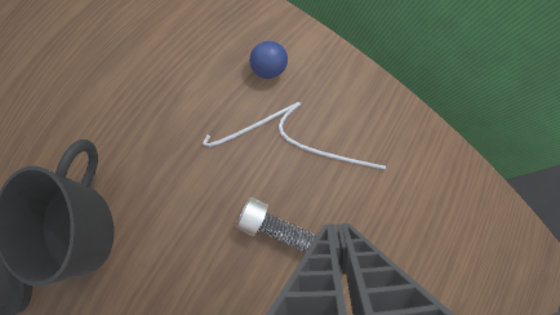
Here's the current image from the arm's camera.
If the gripper were to line up with the bolt at (x=272, y=226), would it shift left or right? Tell me briefly.
=> I'm going with left.
Which ways, and how much each, should the gripper shift so its fingertips land on the ball at (x=269, y=60)? Tell me briefly.
=> 5.2 cm left, 9.9 cm up and 15.8 cm forward to reach the ball at (x=269, y=60).
Is the mug at (x=47, y=223) further left than the gripper is?
=> Yes.
Which direction and how far sideways to align the fingertips with point (x=128, y=133)? Tell me briefly.
=> Just about 19.2 cm left.
